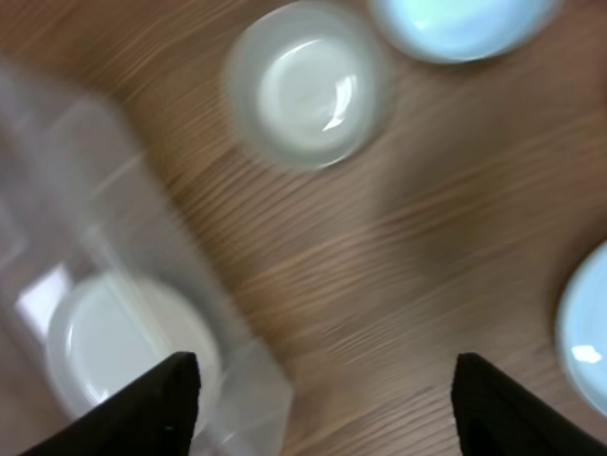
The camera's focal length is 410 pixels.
Q: I need to know if point (253, 313) is closer than 60 centimeters to the camera. Write 1 for yes and 0 for no.
A: 1
Q: Measure point (539, 112) to point (296, 319), straight line. Measure in cm. Just the number.
A: 27.2
Q: Give me the difference in range between point (58, 374) and point (296, 319), the first being farther. Measure in cm. Just the number.
A: 6.4
Q: Distance, point (58, 374) to point (48, 31) (cm)? Just the number.
A: 35.2
